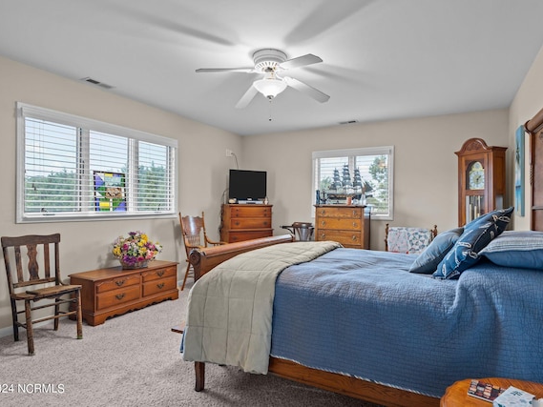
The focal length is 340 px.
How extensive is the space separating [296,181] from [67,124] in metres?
3.45

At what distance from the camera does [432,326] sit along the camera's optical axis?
1443mm

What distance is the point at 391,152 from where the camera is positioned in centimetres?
502

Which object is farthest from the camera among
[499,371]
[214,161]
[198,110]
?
[214,161]

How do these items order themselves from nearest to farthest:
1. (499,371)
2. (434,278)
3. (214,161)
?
(499,371)
(434,278)
(214,161)

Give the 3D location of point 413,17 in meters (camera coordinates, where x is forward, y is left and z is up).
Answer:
(2.27, -0.98, 1.28)

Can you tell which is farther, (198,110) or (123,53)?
(198,110)

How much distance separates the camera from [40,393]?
2.18 meters

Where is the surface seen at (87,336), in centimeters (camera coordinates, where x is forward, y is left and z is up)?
(309, 165, -120)

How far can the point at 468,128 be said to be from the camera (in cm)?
449

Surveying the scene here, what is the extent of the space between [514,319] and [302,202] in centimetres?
453

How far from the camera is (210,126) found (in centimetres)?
558

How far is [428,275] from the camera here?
1.99 metres

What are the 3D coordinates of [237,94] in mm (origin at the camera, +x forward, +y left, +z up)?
(3962, 399, 1277)

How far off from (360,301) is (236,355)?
0.79 m

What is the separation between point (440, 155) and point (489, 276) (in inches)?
144

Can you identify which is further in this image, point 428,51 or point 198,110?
point 198,110

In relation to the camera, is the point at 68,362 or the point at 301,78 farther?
the point at 301,78

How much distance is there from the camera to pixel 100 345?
289 centimetres

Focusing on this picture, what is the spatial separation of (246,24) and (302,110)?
7.25 ft

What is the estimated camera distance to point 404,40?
102 inches

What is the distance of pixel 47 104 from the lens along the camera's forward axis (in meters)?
3.46

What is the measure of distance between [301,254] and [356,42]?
1714 mm
